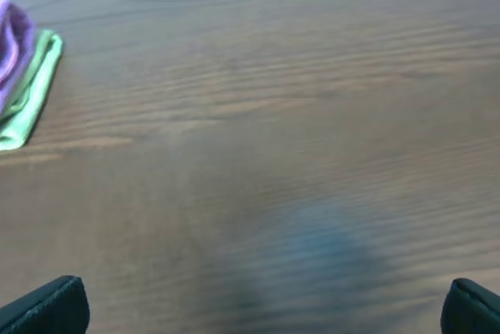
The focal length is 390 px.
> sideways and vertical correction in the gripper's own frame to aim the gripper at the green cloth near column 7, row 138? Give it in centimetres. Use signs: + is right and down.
-21.4, 5.4
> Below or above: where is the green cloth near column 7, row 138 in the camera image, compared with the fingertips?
above
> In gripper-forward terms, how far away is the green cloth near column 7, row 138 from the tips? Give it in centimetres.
23.0
